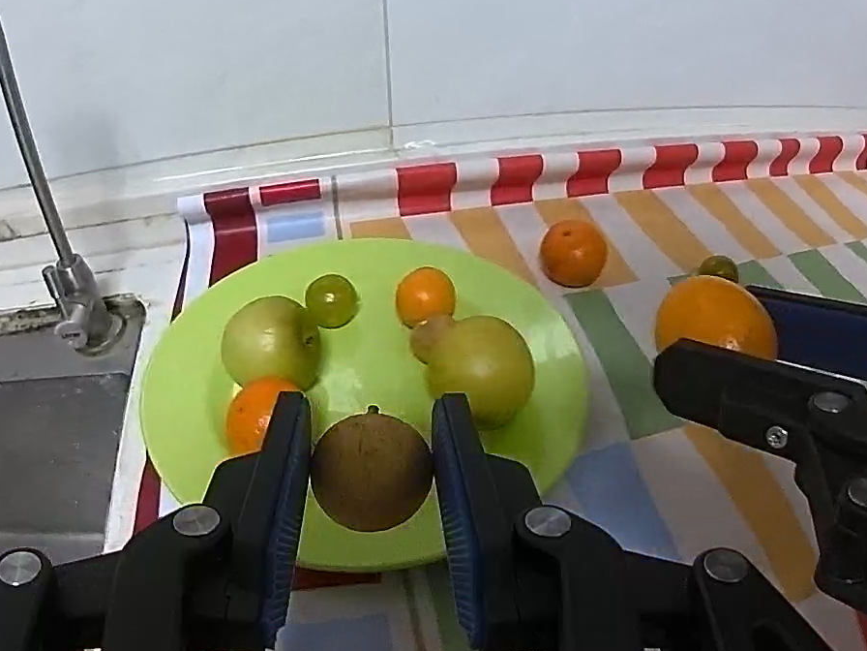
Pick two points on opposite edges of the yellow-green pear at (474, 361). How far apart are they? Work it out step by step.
Real size ~ 4.9 cm
Edge pixels: (442, 337), (528, 402)
Size in pixels = sqrt((528 - 442)**2 + (402 - 337)**2) = 108 px
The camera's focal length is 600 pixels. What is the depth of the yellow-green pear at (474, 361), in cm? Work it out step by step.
Depth = focal length * real size / size in pixels = 600 * 4.9 / 108 = 27.2 cm
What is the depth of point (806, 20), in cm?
39.9
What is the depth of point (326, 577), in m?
0.213
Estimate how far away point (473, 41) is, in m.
0.389
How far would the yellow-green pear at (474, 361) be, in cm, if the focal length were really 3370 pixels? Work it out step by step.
Depth = focal length * real size / size in pixels = 3370 * 4.9 / 108 = 152.9 cm
